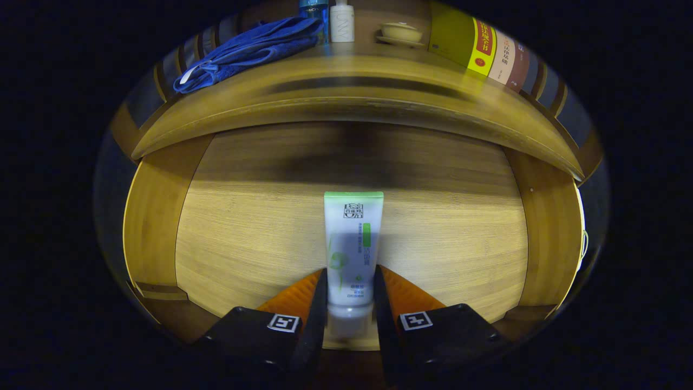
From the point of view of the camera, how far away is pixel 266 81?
136 millimetres

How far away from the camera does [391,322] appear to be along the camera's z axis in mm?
66

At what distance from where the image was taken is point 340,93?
0.371 ft

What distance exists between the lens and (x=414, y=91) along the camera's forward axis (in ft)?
0.382

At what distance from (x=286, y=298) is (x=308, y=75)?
225 mm

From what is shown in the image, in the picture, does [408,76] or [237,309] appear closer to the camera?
[237,309]

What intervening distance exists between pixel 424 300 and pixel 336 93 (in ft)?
0.570

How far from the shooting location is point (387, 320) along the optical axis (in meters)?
0.069

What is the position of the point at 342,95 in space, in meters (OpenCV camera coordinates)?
(-0.007, -0.094, 0.112)

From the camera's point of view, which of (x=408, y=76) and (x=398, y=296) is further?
(x=408, y=76)

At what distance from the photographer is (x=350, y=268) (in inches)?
4.43

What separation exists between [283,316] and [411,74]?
0.253m

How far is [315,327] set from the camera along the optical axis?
0.064 m

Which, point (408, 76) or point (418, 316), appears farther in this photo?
point (408, 76)

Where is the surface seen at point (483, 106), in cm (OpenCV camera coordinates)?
(13.3, -11.0, 11.5)

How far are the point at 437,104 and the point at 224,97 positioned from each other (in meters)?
0.230

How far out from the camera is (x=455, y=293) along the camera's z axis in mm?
123

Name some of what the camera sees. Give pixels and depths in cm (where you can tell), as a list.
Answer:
- blue cloth (254, 49)
- wooden drawer (243, 238)
- blue bottle (313, 8)
- saucer (401, 43)
- white bottle (342, 21)
- countertop (346, 92): 11.4 cm
